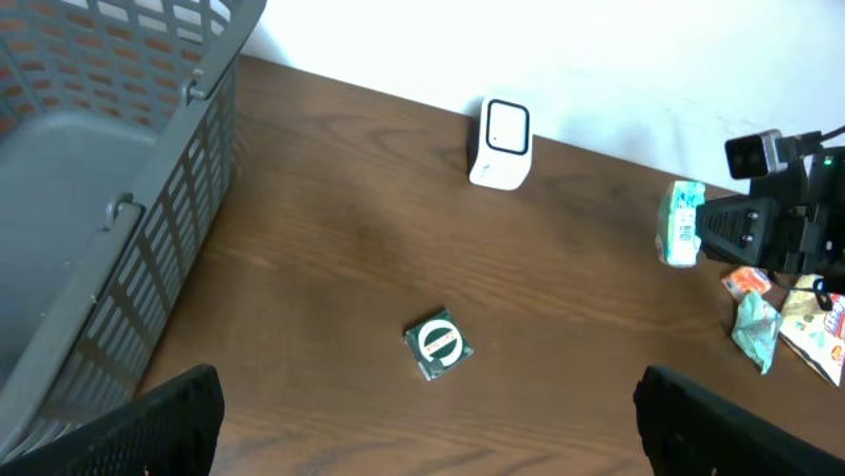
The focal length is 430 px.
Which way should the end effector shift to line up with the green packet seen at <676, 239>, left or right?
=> right
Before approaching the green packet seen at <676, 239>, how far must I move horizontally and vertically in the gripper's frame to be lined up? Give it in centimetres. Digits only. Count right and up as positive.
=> 23, -10
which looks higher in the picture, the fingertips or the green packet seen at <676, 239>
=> the green packet seen at <676, 239>
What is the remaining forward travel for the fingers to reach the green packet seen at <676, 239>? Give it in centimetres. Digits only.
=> 27
